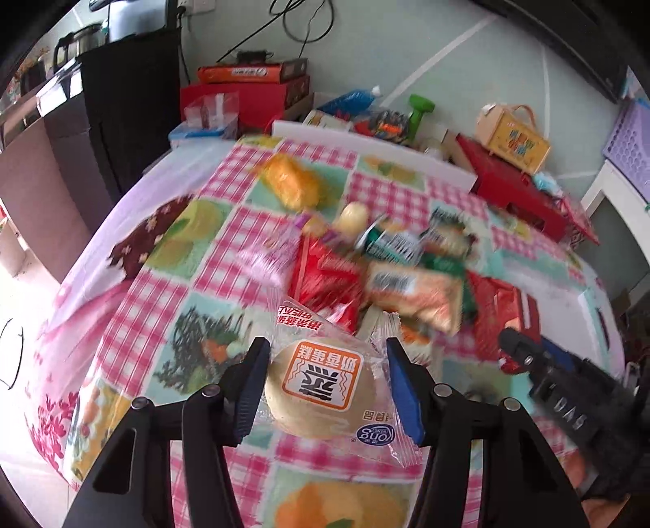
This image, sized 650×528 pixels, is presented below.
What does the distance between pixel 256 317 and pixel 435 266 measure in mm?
194

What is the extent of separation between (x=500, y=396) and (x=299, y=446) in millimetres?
213

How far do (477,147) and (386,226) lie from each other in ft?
1.712

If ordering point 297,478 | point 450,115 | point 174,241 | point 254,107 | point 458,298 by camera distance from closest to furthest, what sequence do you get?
point 297,478, point 458,298, point 174,241, point 254,107, point 450,115

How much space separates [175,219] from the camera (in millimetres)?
268

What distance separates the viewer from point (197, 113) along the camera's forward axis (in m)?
0.393

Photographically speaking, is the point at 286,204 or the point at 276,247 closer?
the point at 276,247

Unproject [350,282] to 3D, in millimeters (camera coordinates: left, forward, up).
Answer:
(-21, 194, -3)

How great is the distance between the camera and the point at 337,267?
7.68 inches

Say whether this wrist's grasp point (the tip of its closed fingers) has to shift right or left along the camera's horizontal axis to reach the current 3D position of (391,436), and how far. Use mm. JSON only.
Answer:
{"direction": "right", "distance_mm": 30}

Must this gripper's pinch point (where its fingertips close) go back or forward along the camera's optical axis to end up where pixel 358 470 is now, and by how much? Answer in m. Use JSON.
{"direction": "forward", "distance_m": 0.022}

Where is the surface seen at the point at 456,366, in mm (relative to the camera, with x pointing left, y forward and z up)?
(-133, 215, -87)

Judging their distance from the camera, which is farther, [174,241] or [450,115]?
[450,115]

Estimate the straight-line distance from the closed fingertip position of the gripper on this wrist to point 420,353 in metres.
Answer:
0.111

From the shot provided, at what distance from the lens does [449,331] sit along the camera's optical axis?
18.5cm

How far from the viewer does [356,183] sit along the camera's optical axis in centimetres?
34.0

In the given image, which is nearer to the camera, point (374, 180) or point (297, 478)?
point (297, 478)

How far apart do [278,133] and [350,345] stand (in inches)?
17.59

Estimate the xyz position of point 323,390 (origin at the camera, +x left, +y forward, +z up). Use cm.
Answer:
(0.0, 9.7, -4.7)

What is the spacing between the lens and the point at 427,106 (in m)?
0.496

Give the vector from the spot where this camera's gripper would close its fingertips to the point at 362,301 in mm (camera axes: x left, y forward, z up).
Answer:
(-34, 87, 15)

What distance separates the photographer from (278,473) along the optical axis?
0.479 ft

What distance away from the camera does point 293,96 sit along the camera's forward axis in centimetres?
49.3

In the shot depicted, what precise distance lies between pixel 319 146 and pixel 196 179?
0.669ft

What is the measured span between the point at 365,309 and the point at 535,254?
38.3 cm

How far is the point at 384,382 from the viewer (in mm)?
101

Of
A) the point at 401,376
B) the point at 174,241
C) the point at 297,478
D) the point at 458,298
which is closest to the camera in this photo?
the point at 401,376
